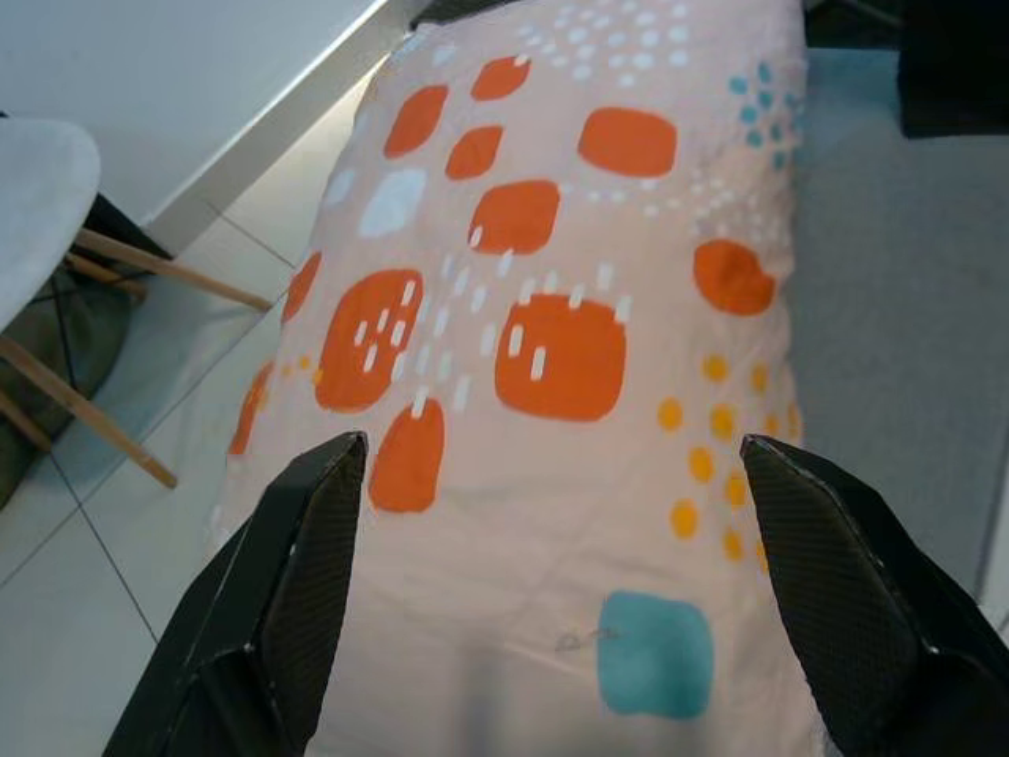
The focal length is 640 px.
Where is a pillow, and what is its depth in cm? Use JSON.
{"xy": [533, 298], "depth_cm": 32.7}
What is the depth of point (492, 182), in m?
0.387
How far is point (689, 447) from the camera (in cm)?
27.9
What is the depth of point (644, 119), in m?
0.395
